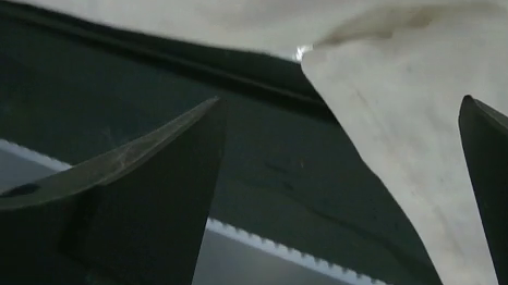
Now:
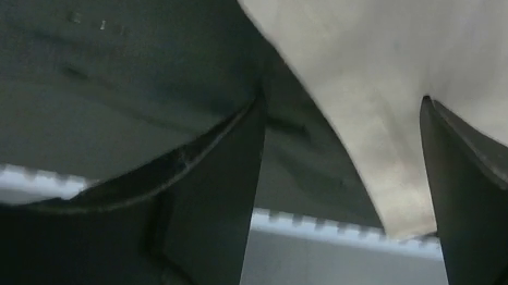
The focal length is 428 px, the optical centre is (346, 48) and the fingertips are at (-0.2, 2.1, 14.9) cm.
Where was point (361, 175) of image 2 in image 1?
[432, 260]
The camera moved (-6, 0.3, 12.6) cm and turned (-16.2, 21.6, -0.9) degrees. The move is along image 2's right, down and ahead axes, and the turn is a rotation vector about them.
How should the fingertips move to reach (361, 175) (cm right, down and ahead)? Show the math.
Match in image 1: (432, 260)
Lens distortion: small
Corrected for the turn = (432, 260) rotated by (16.2, -21.6, 0.9) degrees = (265, 123)
Parallax in x = 265 - 361 = -96 px
Pixels from centre = 265 - 346 = -81 px
Depth = (focal length × move right - pixels from centre × move ahead) / parallax = (428 × (-6) - (-81) × 12.6) / (-96) = (-2568 - (-1020.6)) / (-96) = -1547.4 / (-96) = 16.1 cm
Right of the camera = (x - centre x) × depth / focal length = (361 - 346) × 16.1 / 428 = 0.6 cm
Down from the camera = (y - centre y) × depth / focal length = (175 - 48) × 16.1 / 428 = 4.8 cm
Offset = (right, down, depth) - fingertips = (0.6, 4.8, 16.1) - (-0.2, 2.1, 14.9) = (0.8, 2.7, 1.2) cm
Would closing now pinch that exact spot? no
